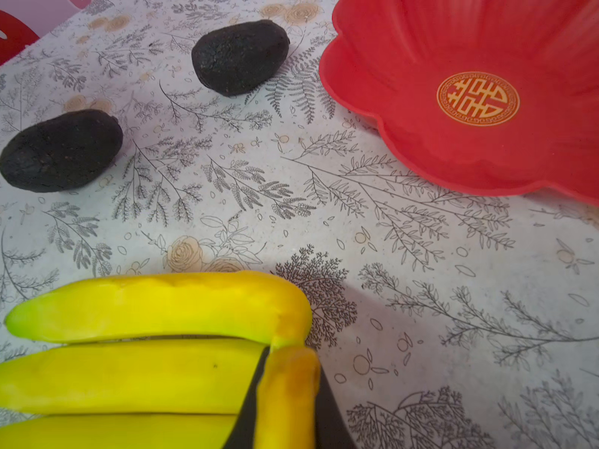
Prompt: Between the surface at [495, 430] and the surface at [578, 376], how far is it? Use cm. Leave out the unit.
Response: 5.0

Prompt: From where this photo was taken, how far away is the surface at [308, 353]? Use cm. Leave out the unit.
Response: 8.6

Prompt: Depth reading at the surface at [541, 173]? Use cm. Leave out the unit.
Response: 17.2

Prompt: Can you tell how far the surface at [578, 376] is from the camera? Use cm. Leave out the unit.
Response: 13.2

Prompt: Can you tell how far the surface at [306, 349] is from the camera? Use cm. Leave out the unit.
Response: 8.8

Prompt: How far is the surface at [541, 173] located from the surface at [189, 282]? Use cm. Leave out the unit.
Response: 22.8

Prompt: How far does the surface at [308, 353] sit from the surface at [306, 349]? Use cm. Leave out the unit.
Response: 0.2

